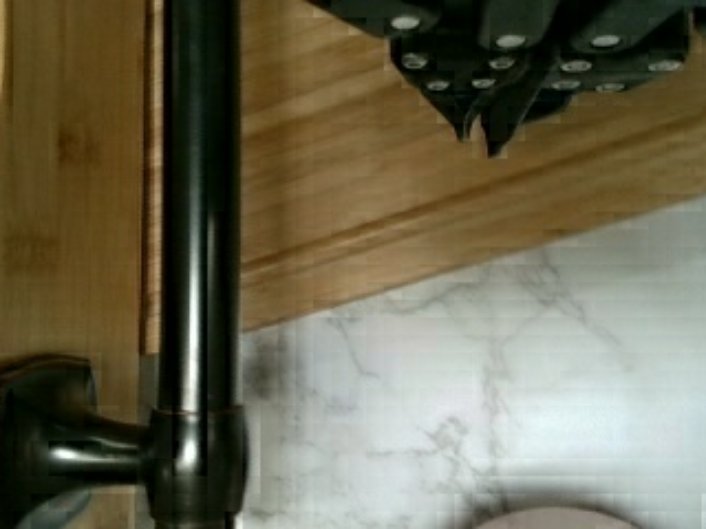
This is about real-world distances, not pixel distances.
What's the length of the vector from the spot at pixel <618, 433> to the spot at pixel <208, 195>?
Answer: 16.4 cm
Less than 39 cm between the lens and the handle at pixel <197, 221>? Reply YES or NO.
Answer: YES
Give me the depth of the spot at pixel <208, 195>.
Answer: 18.2 cm
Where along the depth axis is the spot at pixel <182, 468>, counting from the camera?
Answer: 17.6 cm
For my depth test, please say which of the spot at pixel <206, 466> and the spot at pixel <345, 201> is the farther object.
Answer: the spot at pixel <345, 201>
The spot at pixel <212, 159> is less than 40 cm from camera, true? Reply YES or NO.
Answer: YES
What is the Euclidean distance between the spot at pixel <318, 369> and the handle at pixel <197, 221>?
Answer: 10.3 cm
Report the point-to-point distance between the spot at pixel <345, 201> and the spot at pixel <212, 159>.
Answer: 7.5 cm
